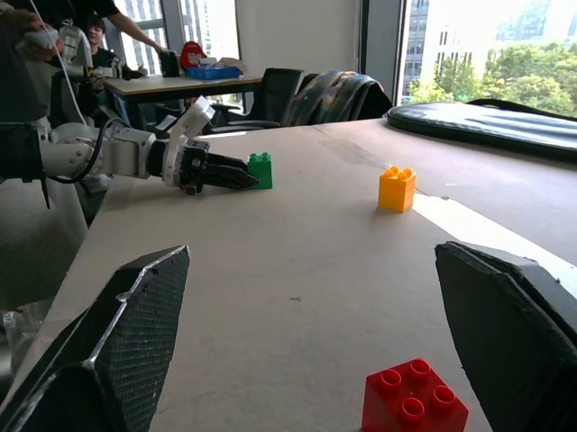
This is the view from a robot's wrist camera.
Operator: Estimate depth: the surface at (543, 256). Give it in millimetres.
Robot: 299
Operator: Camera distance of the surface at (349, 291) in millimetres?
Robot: 276
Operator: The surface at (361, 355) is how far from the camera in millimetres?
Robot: 219
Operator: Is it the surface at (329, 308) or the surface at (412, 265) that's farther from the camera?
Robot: surface at (412, 265)
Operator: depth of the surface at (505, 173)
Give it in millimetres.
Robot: 484
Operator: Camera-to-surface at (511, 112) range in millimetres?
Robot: 702
